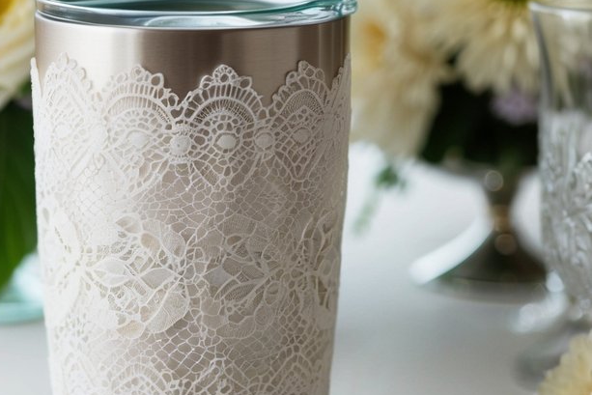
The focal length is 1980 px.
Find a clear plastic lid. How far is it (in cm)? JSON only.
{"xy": [195, 3], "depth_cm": 64.6}
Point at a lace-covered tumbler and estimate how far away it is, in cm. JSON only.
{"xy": [193, 239], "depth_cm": 58.4}
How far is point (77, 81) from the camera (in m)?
0.589
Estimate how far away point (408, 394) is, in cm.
73.0
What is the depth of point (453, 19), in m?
0.808
